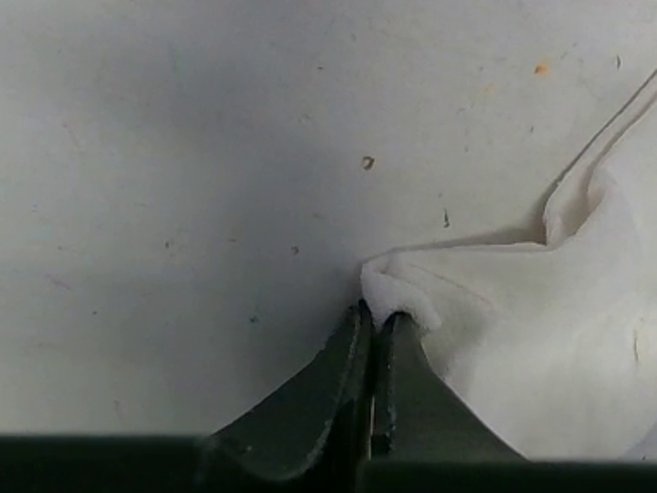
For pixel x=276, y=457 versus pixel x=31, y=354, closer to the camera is pixel x=276, y=457.
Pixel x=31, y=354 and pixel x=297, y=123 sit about 6.4 cm from each other.
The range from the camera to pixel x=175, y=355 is 14.0 cm.
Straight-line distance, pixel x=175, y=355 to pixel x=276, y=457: 7.3 cm.
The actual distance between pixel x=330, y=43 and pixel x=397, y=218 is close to 4.1 cm.
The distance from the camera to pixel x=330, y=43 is 12.1 cm.
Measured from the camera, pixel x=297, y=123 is 12.6 cm away.
